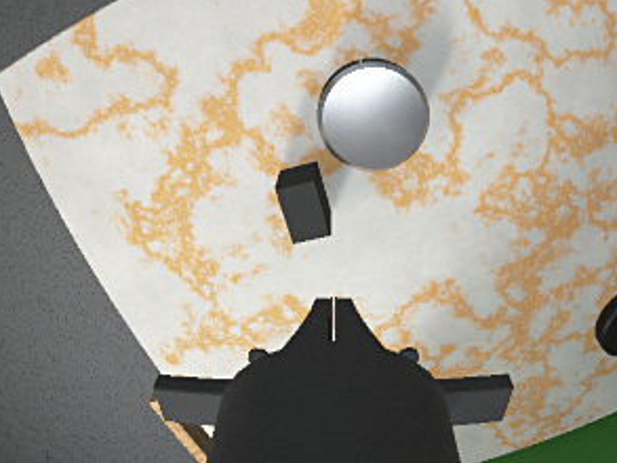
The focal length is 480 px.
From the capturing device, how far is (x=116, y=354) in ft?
5.753

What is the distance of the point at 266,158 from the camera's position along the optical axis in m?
0.397

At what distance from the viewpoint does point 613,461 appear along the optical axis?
0.485 meters

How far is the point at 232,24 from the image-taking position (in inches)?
13.66

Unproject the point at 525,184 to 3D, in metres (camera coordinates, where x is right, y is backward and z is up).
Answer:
(0.194, -0.396, 0.040)

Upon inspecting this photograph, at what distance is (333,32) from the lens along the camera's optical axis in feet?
1.139

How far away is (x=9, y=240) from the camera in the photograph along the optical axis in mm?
1548

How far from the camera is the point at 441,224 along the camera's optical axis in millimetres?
417

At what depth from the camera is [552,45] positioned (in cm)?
33.9

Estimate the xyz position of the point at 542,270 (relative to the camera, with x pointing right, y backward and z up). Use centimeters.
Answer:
(23.1, -43.6, -4.2)

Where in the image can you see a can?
[373, 114]

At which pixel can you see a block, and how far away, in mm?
[304,203], 366 mm
